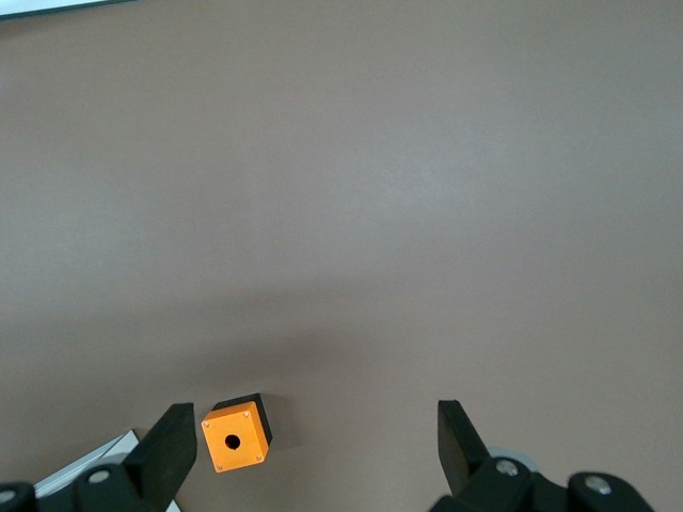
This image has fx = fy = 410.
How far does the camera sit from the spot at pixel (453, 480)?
12.8 centimetres

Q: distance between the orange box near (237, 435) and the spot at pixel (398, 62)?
57.2 centimetres

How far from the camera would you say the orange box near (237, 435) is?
56.6 centimetres

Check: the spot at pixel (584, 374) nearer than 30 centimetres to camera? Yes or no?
no

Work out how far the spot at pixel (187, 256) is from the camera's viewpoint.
61.9 centimetres

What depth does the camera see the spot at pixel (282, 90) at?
59.7 centimetres

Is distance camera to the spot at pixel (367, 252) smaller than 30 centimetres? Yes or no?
no

